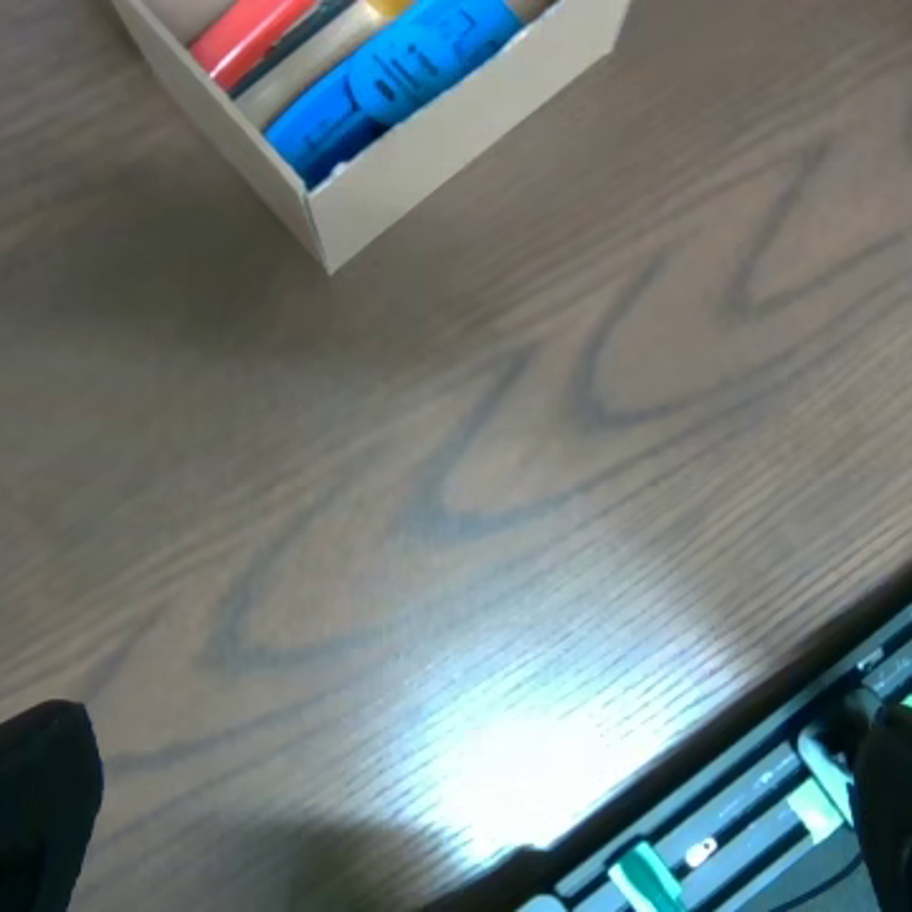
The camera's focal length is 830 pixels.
**Question:** Would moving the gripper 27 cm in its pointing direction leave it still before the highlighter at [449, 46]?
**Answer:** Yes.

**Question:** Should the end effector go left or right so it's aligned with the highlighter at [449, 46]?
**Answer:** left

